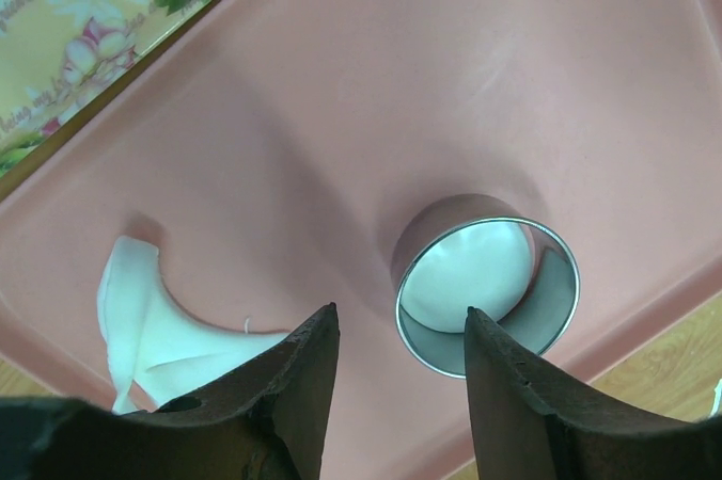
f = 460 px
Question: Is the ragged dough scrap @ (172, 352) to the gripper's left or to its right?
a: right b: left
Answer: b

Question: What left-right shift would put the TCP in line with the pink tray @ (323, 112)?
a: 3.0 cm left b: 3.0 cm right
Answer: a

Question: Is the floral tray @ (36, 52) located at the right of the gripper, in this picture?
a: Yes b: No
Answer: b

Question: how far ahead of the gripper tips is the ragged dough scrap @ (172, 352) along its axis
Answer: 1.1 cm.

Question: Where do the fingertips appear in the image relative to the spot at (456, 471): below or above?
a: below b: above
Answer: b

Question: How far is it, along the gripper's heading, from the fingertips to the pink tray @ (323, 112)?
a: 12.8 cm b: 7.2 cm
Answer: b

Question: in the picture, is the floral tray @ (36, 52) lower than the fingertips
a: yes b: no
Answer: b

